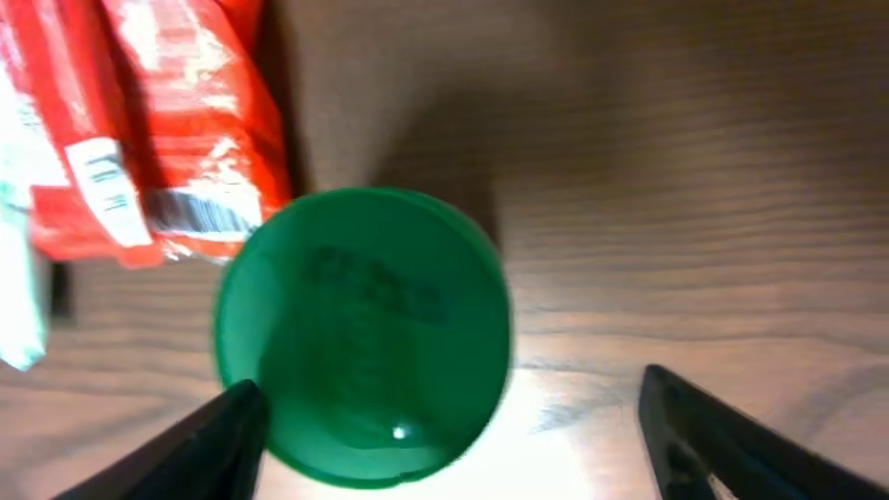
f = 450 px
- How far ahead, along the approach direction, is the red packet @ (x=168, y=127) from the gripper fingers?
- About 3.0 in, forward only.
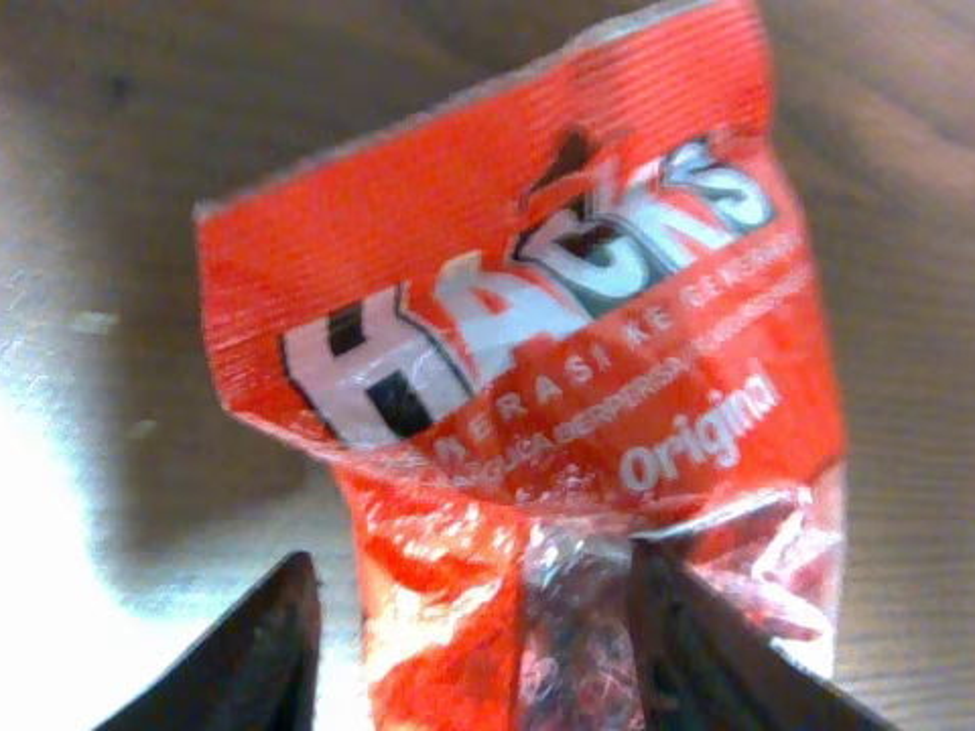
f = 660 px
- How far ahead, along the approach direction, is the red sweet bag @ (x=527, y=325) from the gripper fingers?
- About 0.3 in, forward only.
